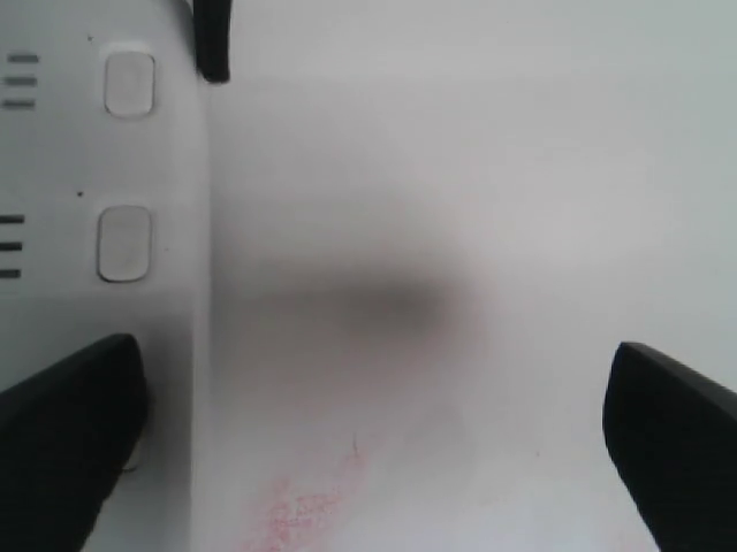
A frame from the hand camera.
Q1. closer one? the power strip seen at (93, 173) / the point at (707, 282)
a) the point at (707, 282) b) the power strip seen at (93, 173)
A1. b

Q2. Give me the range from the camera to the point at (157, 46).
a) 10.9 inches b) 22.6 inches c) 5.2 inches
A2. c

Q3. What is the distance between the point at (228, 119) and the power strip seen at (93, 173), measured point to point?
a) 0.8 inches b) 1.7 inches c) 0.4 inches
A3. b

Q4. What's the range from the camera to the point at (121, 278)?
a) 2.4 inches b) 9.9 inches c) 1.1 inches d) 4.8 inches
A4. d

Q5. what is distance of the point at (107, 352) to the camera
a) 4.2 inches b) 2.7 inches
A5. a

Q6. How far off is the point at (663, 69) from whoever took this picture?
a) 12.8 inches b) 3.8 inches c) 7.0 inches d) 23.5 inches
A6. c

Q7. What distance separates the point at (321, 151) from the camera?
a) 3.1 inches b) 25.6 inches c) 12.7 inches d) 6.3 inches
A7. d

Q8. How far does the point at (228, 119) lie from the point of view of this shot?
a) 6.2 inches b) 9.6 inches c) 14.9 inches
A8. a

